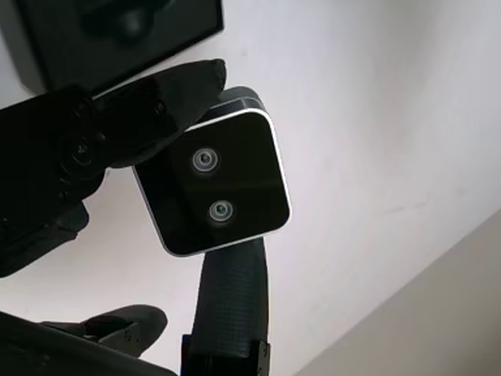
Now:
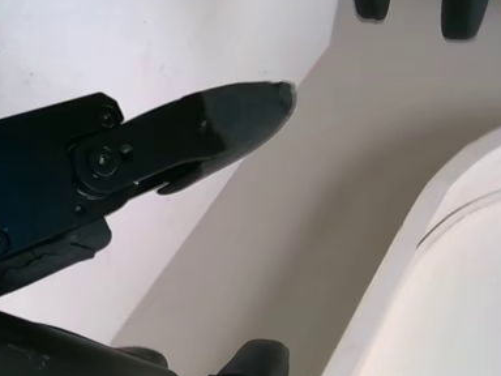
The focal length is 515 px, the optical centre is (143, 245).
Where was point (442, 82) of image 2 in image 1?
out of view
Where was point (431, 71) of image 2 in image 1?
out of view
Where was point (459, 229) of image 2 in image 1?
out of view
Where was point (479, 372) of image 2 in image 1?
out of view
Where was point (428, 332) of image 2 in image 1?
out of view
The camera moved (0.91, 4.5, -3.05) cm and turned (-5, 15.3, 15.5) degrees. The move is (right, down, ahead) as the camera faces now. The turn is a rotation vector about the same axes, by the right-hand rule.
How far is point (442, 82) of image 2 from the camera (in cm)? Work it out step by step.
In image 1: out of view, so can't triangulate
Depth ≈ 89.9 cm
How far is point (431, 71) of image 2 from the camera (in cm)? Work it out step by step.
In image 1: out of view, so can't triangulate
Depth ≈ 91.4 cm
